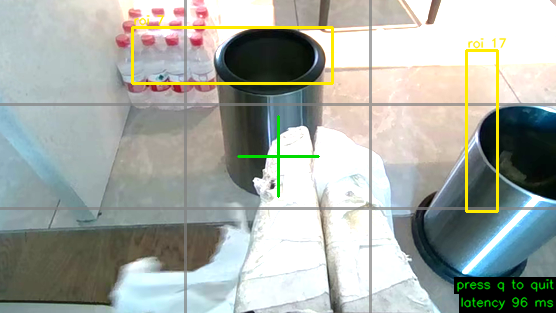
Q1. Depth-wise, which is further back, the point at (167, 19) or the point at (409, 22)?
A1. point at (409, 22)

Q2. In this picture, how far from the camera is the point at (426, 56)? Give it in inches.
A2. 48.1

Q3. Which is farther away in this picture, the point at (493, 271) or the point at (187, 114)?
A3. point at (187, 114)

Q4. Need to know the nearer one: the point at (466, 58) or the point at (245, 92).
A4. point at (245, 92)

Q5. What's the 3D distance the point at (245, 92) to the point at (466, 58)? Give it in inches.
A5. 36.0

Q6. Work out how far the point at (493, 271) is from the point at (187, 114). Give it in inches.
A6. 32.6

